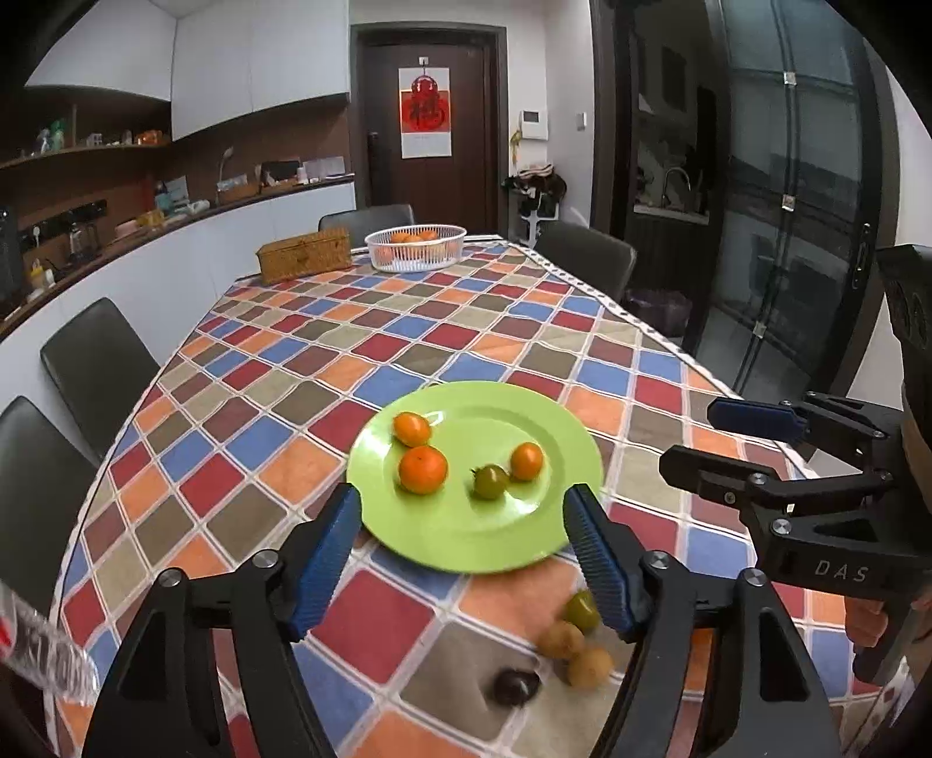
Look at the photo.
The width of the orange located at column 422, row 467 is 1.5in.
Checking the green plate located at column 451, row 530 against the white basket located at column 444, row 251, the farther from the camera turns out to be the white basket.
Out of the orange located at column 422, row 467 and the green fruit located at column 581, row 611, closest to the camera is the green fruit.
